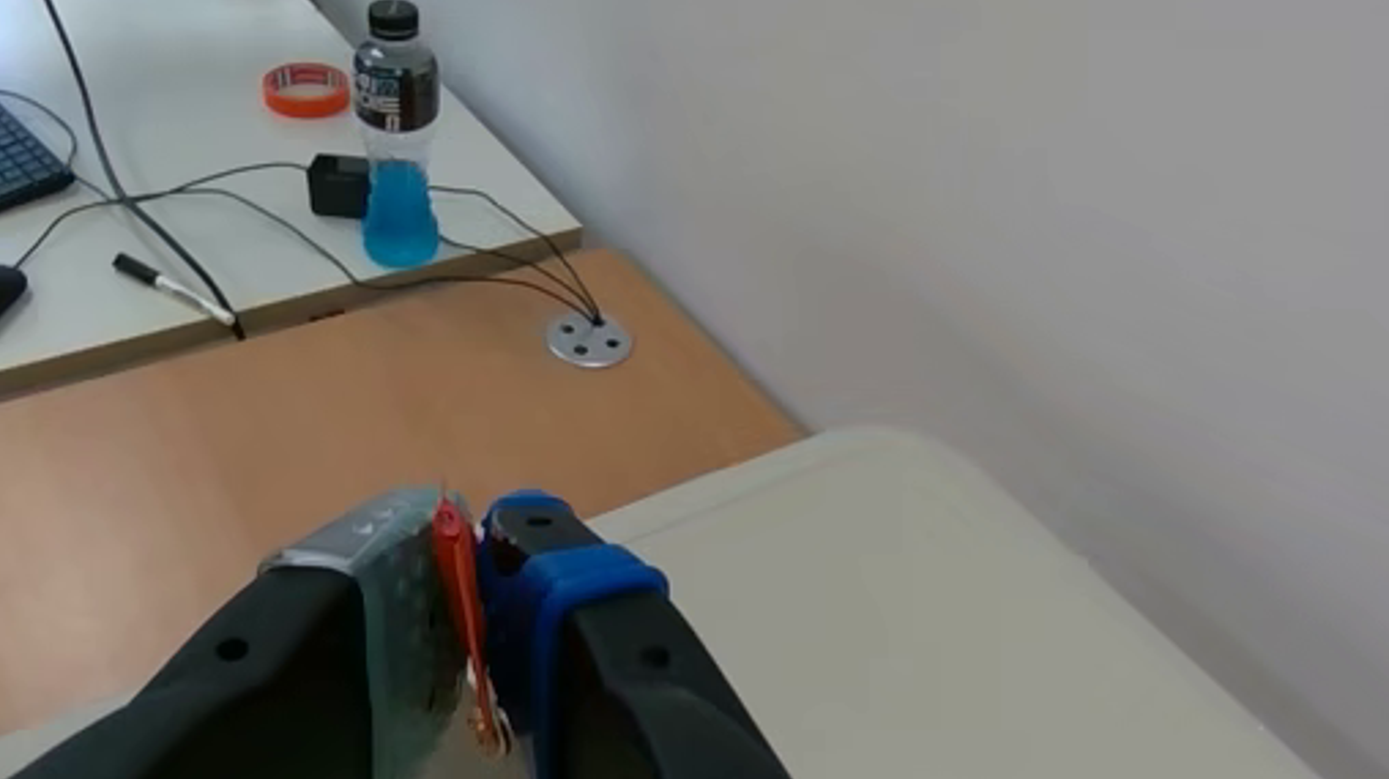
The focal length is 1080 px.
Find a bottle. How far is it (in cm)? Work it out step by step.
Position in the image: (395, 72)
Endpoints: (365, 132), (433, 132)
Size in pixels = 433 − 365 = 68 px
True size ≈ 5.7 cm
Depth = focal length × true size / size in pixels = 1080 × 5.7 / 68 = 90.5 cm
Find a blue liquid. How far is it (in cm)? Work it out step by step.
Position in the image: (403, 236)
Endpoints: (401, 162), (401, 266)
Size in pixels = 266 − 162 = 104 px
True size ≈ 9.0 cm
Depth = focal length × true size / size in pixels = 1080 × 9.0 / 104 = 93.5 cm
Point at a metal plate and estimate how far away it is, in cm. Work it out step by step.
Position in the image: (591, 345)
Endpoints: (546, 333), (632, 349)
Size in pixels = √((632 − 546)² + (349 − 333)²) = 87 px
True size ≈ 7.6 cm
Depth = focal length × true size / size in pixels = 1080 × 7.6 / 87 = 94.3 cm
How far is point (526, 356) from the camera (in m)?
0.914
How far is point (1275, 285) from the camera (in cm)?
51.8
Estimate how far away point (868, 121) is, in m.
0.708
